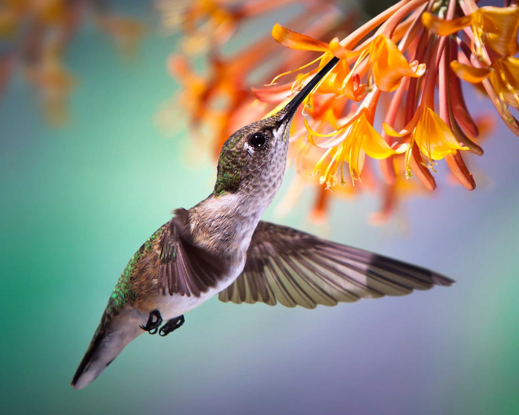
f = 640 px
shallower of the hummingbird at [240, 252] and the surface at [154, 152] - the hummingbird at [240, 252]
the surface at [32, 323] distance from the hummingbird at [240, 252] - 7.8 centimeters
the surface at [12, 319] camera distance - 17.6 centimeters
